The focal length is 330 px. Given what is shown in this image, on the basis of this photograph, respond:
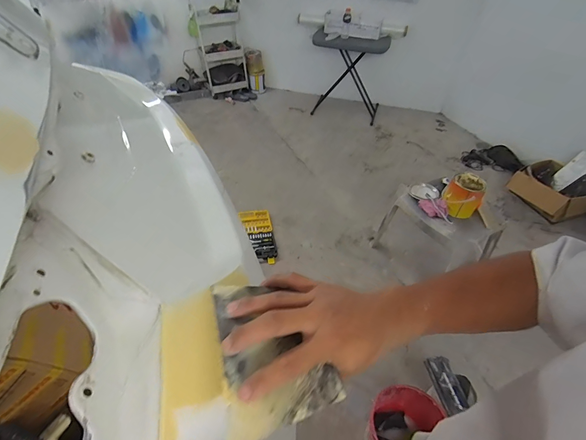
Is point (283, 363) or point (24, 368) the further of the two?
point (24, 368)

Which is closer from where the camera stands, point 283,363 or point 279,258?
point 283,363

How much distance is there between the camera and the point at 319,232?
2.20 meters

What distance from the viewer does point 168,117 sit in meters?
0.74

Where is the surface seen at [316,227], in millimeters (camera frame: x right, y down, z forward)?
(156, 51, 2195)

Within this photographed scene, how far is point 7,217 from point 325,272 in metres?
1.70

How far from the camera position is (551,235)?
7.253 ft

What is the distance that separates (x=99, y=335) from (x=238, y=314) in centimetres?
13.2

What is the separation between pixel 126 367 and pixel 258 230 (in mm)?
1779

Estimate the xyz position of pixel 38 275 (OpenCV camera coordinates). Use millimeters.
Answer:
(-225, 49, 296)

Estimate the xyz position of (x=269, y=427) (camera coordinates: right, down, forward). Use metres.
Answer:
(-0.018, 0.157, 0.253)

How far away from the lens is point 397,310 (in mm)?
331

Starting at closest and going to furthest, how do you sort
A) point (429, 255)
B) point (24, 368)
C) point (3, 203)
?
1. point (3, 203)
2. point (24, 368)
3. point (429, 255)

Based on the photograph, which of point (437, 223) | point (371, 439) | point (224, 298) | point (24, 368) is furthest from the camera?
point (437, 223)

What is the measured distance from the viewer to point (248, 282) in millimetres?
420

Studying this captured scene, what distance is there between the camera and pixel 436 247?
205.8 cm

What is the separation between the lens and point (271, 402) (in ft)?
0.88

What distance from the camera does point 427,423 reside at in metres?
1.29

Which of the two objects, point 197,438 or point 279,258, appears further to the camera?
point 279,258

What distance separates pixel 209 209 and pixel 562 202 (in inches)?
97.40

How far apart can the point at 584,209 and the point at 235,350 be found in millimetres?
2632

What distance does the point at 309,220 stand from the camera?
2204 millimetres

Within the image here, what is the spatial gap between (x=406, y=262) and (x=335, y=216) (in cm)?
53.1
